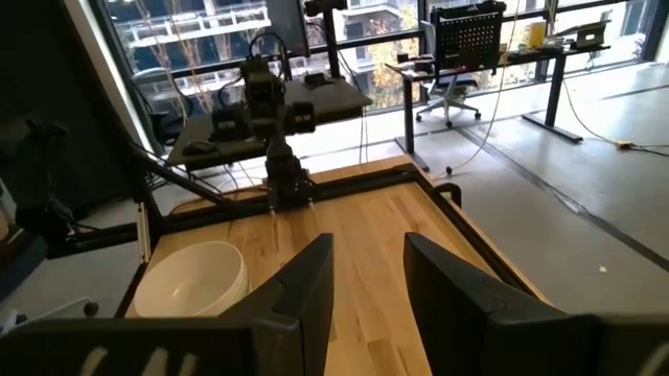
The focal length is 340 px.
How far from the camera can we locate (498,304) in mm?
62

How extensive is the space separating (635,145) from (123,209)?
14.402 ft

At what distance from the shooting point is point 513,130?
10.947 feet

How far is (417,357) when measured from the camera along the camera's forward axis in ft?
1.716

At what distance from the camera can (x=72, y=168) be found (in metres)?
2.897

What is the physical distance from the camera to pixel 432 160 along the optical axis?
9.922 feet

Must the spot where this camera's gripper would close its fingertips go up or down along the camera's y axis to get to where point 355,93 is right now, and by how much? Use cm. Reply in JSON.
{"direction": "up", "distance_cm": 41.7}

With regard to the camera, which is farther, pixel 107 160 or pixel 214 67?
pixel 214 67

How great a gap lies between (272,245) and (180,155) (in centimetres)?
67.5

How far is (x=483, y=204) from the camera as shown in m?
2.339

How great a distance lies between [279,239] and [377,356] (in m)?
0.391

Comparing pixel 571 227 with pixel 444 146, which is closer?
pixel 571 227

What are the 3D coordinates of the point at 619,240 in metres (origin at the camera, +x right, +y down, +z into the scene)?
(1.535, 0.279, 1.850)

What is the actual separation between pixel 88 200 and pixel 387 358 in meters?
3.454

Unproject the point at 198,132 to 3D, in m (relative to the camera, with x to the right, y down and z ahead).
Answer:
(-0.616, -0.251, 1.468)

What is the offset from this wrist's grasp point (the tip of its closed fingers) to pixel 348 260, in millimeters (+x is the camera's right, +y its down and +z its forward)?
(8, 134, 627)

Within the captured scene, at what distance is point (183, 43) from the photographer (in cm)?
354.4

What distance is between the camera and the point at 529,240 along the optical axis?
1.947m

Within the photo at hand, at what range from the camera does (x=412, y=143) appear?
322.1 centimetres

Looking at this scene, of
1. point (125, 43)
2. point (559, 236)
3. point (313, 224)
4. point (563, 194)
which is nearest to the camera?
point (313, 224)

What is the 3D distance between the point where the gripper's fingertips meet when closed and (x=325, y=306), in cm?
3.2

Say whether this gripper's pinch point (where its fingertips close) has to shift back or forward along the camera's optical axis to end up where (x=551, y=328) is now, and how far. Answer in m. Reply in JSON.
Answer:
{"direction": "back", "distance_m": 0.066}

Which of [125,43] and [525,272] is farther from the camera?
[125,43]

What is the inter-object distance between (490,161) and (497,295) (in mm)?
3057

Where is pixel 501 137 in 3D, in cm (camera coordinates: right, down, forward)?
(153.9, -50.3, 323.4)

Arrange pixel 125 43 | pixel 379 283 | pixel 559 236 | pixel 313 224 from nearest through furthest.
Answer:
pixel 379 283 → pixel 313 224 → pixel 559 236 → pixel 125 43

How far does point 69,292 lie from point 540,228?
9.574ft
